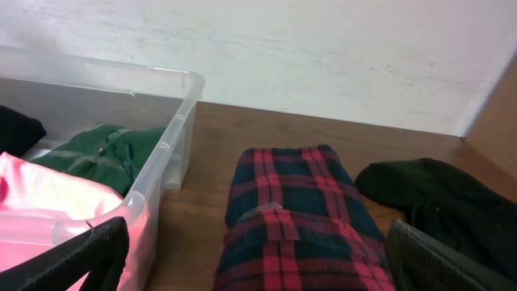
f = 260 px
In a 1x2 grid whose cells are indexed by increasing x, which cell contains the pink garment seen at (47, 196), column 1 or column 0?
Column 0

If the pink garment seen at (47, 196) slid sideways at a constant speed, which way, right or left, would get it out of the photo later?
Right

